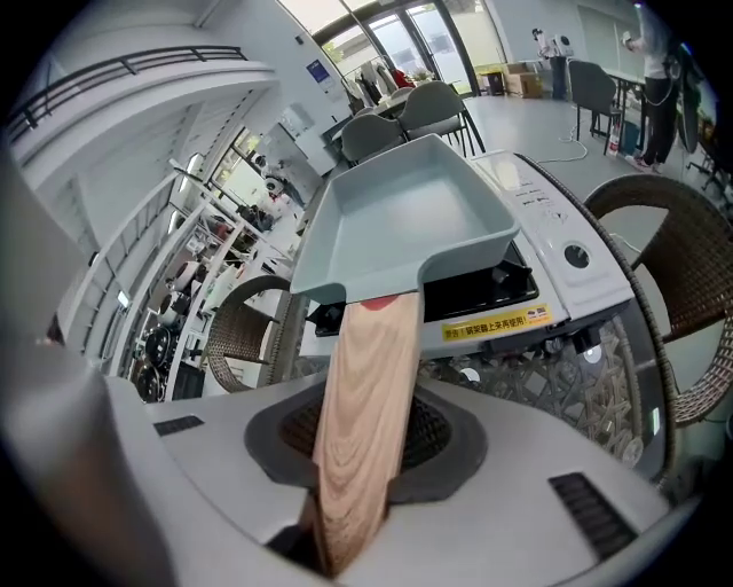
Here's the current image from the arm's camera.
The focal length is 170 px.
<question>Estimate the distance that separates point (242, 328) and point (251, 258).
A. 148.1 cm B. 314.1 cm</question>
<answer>A. 148.1 cm</answer>
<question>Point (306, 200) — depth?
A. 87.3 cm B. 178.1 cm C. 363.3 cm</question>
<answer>C. 363.3 cm</answer>
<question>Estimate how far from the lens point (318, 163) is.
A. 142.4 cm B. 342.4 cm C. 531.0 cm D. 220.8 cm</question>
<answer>B. 342.4 cm</answer>
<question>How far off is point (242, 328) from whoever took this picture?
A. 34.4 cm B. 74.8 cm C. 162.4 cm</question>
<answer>B. 74.8 cm</answer>
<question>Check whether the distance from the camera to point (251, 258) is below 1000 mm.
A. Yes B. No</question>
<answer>B. No</answer>
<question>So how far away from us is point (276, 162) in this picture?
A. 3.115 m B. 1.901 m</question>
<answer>A. 3.115 m</answer>
